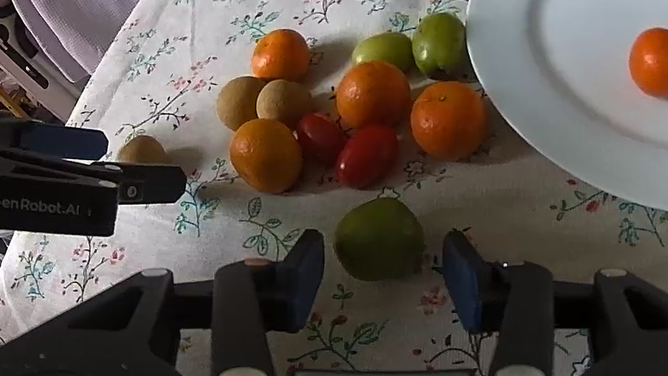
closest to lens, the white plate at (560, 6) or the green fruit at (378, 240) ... The green fruit.
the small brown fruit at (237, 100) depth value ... 9.0 inches.
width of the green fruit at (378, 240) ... 1.2 inches.
